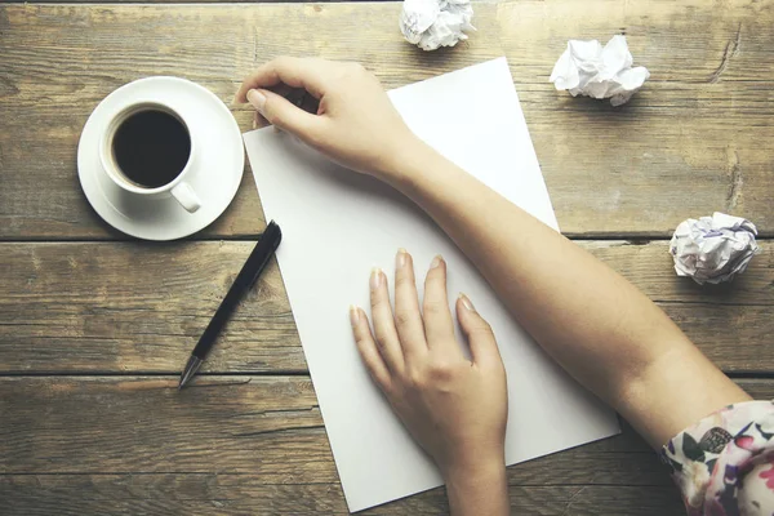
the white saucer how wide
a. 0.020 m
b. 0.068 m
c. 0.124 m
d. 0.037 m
c. 0.124 m
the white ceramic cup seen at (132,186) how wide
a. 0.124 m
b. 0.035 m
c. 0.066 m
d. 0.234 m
c. 0.066 m
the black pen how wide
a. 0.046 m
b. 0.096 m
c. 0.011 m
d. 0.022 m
c. 0.011 m
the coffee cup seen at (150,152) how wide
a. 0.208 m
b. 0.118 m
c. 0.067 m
c. 0.067 m
